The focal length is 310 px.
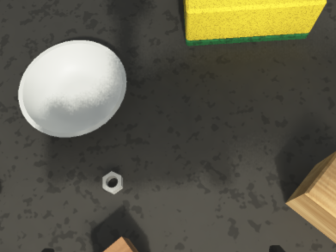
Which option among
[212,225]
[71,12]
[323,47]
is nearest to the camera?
[212,225]

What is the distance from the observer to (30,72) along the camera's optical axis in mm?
231

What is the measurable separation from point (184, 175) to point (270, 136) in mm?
67

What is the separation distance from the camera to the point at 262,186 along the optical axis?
0.702ft

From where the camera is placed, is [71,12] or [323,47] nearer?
[323,47]

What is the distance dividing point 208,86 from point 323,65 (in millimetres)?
89

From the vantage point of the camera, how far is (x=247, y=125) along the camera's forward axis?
231mm

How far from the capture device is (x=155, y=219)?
0.208 metres

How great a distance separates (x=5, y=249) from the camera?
8.03 inches

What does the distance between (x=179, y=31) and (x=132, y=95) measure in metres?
0.070

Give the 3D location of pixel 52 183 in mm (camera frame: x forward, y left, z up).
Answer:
(220, 82, -41)

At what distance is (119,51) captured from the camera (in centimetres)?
26.1

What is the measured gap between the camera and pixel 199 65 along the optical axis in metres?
0.253

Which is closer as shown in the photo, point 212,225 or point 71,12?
point 212,225

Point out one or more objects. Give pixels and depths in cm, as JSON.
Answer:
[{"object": "bowl", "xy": [72, 89], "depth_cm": 24.5}, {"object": "nut", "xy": [108, 178], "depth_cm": 21.6}, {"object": "sponge", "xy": [250, 8], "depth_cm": 22.4}]

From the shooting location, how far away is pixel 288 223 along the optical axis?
204 millimetres

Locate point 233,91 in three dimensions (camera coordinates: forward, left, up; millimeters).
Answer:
(243, -49, 26)

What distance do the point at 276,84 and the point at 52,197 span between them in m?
0.185
